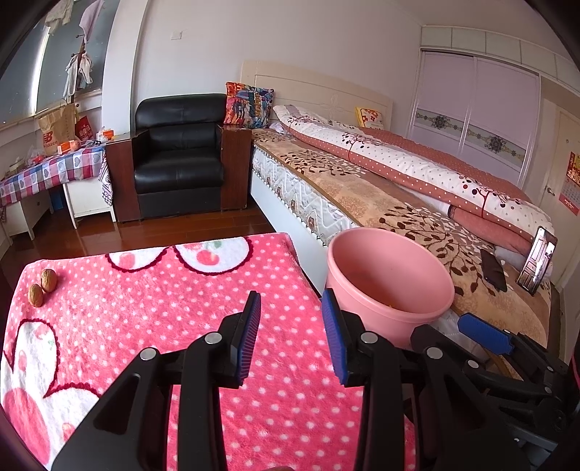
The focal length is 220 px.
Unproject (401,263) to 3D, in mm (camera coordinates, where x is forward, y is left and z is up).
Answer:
(418, -228, -52)

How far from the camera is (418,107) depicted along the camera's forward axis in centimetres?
231.3

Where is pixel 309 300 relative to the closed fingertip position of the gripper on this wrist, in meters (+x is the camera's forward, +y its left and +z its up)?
(0.147, -0.023, -0.044)

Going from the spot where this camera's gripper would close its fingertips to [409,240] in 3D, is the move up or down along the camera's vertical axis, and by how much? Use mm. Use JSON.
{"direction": "up", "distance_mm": 32}

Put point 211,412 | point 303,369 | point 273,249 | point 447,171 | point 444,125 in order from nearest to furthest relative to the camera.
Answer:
point 211,412, point 303,369, point 273,249, point 447,171, point 444,125

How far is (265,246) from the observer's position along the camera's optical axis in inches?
13.99

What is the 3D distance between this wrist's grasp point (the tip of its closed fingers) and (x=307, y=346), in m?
0.128

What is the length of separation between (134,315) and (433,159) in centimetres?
169.1

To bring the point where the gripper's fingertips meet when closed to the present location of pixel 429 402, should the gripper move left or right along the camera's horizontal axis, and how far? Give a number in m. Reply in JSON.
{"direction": "right", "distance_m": 0.044}

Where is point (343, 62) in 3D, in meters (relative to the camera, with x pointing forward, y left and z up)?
(1.693, -0.527, 1.792)

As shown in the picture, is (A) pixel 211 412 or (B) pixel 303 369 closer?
(A) pixel 211 412

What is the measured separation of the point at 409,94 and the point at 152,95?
9.702 feet

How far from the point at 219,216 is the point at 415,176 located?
45.08 inches

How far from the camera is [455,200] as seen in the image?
522 mm

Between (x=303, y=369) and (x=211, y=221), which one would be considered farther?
(x=211, y=221)

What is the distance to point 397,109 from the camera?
2248mm

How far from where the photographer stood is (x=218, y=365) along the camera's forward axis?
67 mm

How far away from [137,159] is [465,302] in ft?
5.178

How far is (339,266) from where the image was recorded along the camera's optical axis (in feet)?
1.317

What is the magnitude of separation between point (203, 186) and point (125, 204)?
534 millimetres

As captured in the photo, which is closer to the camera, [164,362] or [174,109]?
[164,362]

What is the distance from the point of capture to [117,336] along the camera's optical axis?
0.603 ft

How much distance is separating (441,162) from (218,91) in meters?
1.802

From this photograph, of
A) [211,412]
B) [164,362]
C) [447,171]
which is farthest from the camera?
[447,171]

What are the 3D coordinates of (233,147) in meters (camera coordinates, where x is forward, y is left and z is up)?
(1.220, 0.340, 0.544)

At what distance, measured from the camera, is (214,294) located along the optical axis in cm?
27.3

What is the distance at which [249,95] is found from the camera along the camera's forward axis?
4.763 feet
